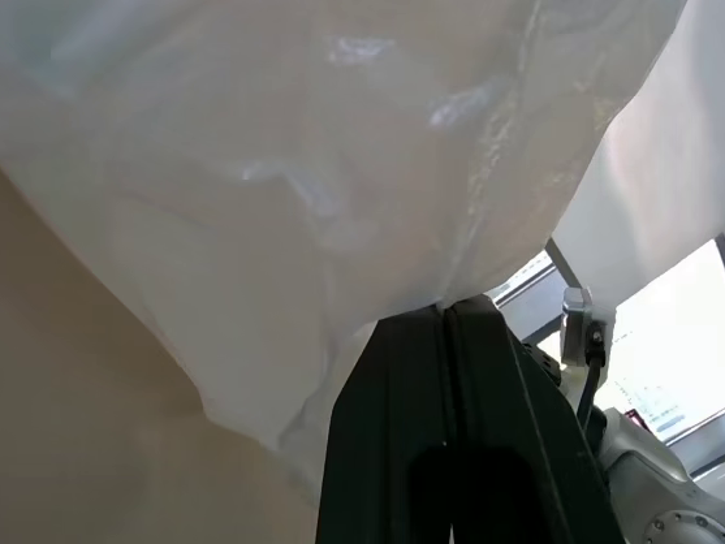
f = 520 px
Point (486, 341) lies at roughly 7 cm from the camera.
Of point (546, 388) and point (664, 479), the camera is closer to point (546, 388).
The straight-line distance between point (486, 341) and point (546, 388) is 1 cm.
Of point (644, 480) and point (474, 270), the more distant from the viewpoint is point (644, 480).
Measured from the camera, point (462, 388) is 7 cm away.
